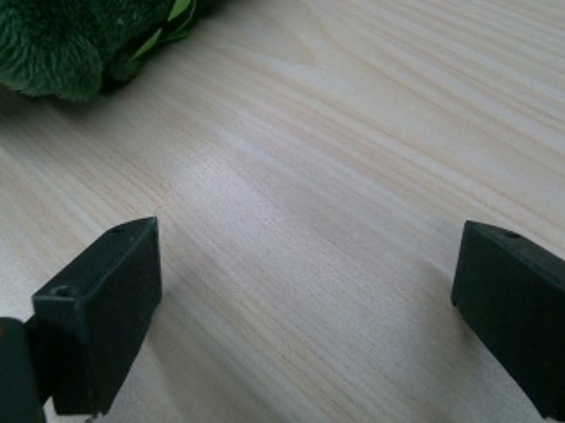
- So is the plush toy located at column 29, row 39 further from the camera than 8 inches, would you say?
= No
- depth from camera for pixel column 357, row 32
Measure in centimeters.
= 15.9
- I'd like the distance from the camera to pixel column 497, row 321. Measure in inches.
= 3.0
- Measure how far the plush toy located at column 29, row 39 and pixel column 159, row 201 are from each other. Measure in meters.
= 0.058
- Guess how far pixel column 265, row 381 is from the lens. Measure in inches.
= 3.7
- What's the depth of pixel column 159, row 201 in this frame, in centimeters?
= 11.8
